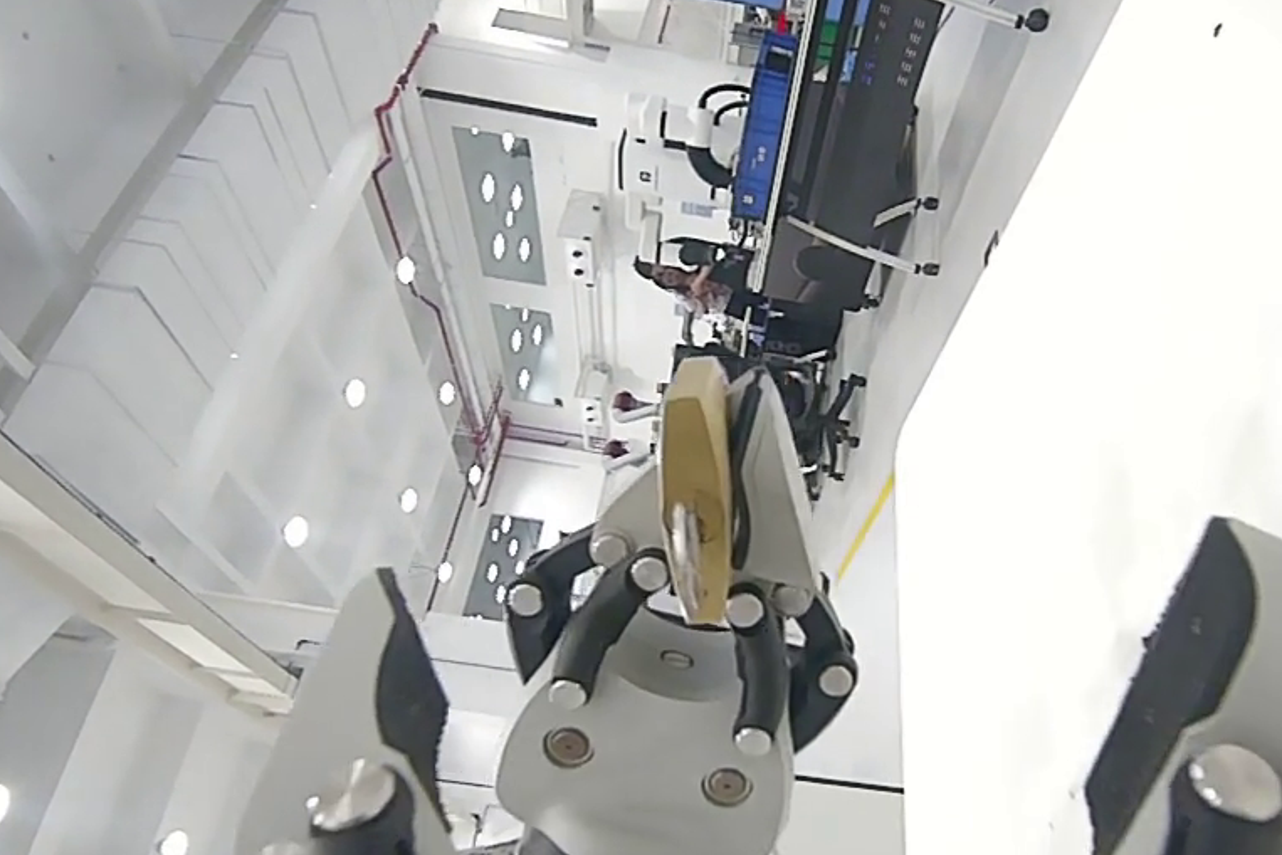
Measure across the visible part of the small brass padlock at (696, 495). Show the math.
Real span: about 5.5 cm
Endpoints: (696, 358), (696, 622)
Span in the image = 622 - 358 = 264 px
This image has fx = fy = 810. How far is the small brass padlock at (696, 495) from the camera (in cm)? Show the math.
Distance = focal length * real span / span in the image = 810 * 5.5 / 264 = 16.9 cm
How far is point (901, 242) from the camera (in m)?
3.927
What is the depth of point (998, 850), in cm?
39.5
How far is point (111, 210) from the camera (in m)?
3.142
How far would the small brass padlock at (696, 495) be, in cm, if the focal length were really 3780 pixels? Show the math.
Distance = focal length * real span / span in the image = 3780 * 5.5 / 264 = 78.8 cm
